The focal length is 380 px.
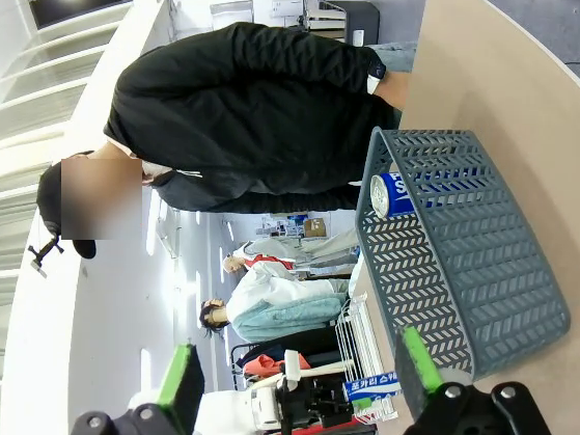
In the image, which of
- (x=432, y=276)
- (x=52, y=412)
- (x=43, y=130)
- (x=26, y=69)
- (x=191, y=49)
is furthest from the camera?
(x=26, y=69)

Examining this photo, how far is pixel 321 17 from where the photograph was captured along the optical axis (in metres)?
2.529

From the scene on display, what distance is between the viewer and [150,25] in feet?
11.644

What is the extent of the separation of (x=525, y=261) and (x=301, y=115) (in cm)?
56.6

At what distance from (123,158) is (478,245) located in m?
0.733

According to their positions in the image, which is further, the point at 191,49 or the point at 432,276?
the point at 191,49

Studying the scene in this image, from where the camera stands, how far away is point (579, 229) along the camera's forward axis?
0.279 meters

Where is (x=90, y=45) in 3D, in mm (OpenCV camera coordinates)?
(-2431, -2063, 3770)

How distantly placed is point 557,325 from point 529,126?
21.2cm

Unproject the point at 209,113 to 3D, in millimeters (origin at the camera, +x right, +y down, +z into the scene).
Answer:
(-170, -216, 753)

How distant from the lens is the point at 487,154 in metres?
0.430

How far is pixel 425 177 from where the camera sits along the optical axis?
16.05 inches

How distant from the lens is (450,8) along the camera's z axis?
1.490 feet

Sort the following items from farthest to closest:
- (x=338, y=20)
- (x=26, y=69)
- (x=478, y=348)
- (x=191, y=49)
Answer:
(x=26, y=69) → (x=338, y=20) → (x=191, y=49) → (x=478, y=348)

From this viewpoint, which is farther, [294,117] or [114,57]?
[114,57]

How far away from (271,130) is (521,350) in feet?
2.107

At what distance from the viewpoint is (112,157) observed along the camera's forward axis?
770 millimetres

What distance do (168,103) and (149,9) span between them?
13.376 feet

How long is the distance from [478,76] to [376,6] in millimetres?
2499

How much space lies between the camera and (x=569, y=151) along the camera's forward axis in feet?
0.930

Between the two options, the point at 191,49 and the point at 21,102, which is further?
the point at 21,102

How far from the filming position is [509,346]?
291mm

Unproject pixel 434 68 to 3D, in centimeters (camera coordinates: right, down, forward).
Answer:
(23.6, -24.7, 55.5)
